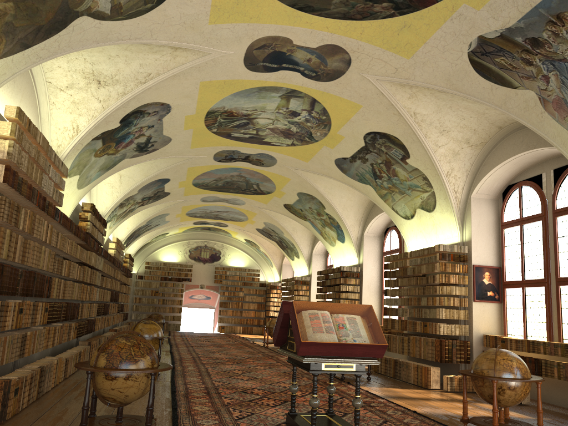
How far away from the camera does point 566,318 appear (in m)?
11.3

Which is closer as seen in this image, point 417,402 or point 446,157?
point 417,402

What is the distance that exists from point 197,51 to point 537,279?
9.73m

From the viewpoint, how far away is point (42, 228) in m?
9.78

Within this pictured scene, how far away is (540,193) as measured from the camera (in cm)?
1235

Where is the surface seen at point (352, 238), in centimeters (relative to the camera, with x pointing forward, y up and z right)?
(2142, -67, 298)

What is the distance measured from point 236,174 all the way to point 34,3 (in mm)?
14515

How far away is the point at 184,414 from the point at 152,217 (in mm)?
19826

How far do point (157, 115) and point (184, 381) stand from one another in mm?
6906

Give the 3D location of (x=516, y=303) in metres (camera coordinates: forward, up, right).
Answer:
(12.94, -2.11, 6.11)

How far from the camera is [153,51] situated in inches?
405

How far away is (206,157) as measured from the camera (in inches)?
730

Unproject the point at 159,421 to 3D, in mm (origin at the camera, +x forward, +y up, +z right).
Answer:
(7772, -3136, -1968)

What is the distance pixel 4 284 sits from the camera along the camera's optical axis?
775cm

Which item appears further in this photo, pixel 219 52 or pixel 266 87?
pixel 266 87

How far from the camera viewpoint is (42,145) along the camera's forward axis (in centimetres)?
919

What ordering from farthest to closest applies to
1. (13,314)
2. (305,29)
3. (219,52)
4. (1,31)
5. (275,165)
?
(275,165) > (219,52) > (305,29) > (13,314) > (1,31)

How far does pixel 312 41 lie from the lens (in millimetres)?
10499

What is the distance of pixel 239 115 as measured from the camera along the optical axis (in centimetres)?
1460

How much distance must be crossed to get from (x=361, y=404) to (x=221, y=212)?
23.7 m

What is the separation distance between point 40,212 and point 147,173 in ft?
29.2

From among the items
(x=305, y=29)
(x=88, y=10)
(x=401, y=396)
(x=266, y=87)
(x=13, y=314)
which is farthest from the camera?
(x=266, y=87)

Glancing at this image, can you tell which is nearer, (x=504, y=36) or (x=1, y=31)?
(x=1, y=31)
